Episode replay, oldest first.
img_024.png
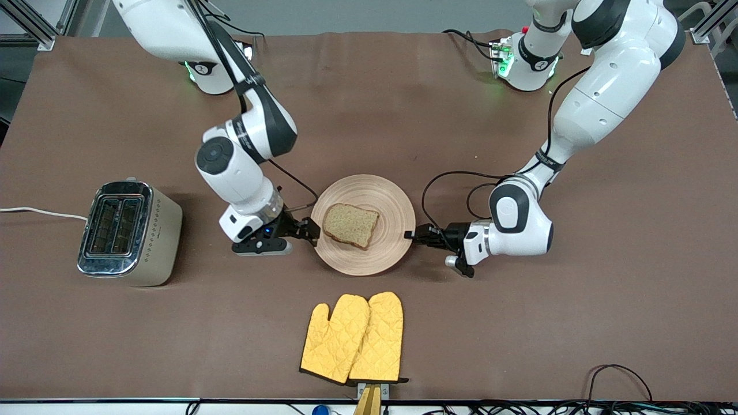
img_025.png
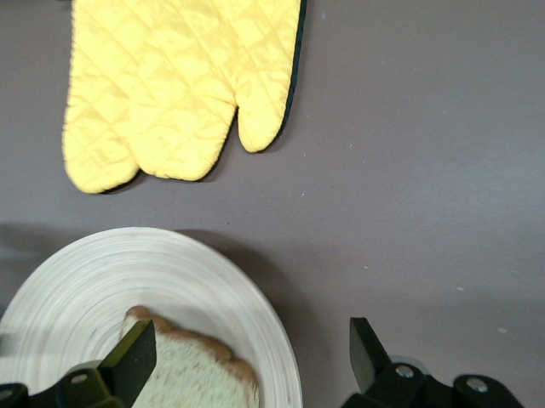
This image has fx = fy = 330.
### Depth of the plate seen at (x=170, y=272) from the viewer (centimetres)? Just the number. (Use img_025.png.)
30.2

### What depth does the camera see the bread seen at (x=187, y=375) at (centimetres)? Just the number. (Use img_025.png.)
28.3

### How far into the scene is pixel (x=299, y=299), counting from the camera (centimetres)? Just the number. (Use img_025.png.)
30.0

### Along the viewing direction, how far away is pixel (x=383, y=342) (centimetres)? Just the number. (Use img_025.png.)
28.0

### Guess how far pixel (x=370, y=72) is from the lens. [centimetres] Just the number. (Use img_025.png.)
30.1

